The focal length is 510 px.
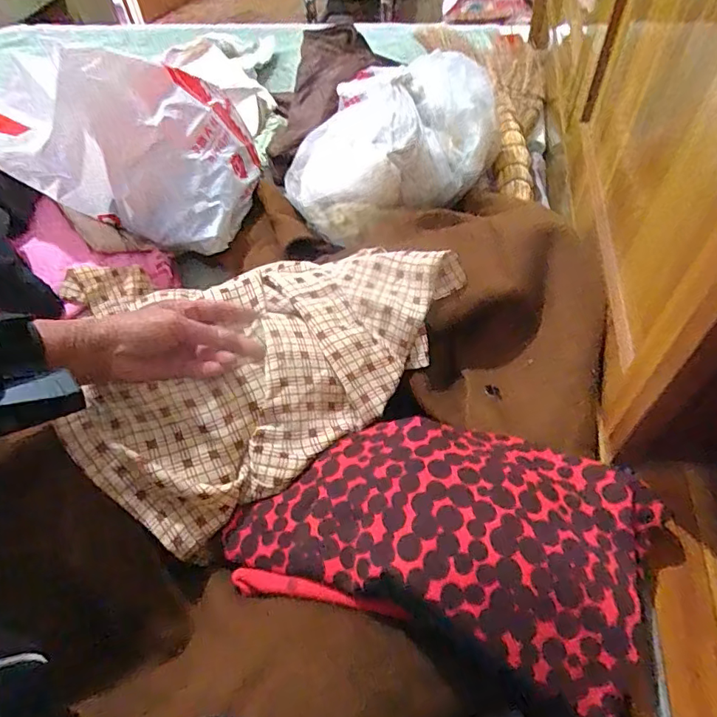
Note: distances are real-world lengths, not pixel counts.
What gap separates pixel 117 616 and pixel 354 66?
85.3cm

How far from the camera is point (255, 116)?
1.00 metres

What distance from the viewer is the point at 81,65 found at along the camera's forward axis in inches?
22.50

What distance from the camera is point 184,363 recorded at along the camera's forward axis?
0.47 m

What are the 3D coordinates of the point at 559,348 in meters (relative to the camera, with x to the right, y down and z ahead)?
(0.210, -0.009, 0.535)

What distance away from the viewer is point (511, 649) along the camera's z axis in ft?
1.12

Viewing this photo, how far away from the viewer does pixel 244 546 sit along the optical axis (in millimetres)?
438

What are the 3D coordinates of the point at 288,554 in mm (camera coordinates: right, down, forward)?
(-58, 162, 410)

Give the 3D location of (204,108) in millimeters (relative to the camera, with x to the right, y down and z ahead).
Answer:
(-214, -345, 720)

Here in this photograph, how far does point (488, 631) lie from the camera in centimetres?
34.3

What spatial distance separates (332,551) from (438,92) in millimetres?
605

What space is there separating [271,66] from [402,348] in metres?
0.99

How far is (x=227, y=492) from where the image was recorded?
0.46m

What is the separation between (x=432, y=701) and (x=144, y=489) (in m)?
0.28

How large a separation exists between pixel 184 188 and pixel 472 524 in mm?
563

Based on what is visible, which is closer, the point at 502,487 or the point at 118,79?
the point at 502,487

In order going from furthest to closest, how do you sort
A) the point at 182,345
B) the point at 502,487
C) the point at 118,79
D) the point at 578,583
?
the point at 118,79 > the point at 182,345 > the point at 502,487 > the point at 578,583

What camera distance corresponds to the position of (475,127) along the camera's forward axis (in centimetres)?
68.6

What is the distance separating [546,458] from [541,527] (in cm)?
9.2

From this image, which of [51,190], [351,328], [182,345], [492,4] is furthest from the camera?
[492,4]

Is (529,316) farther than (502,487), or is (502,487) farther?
(529,316)

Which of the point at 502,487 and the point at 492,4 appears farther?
the point at 492,4

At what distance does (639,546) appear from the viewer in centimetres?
40.2
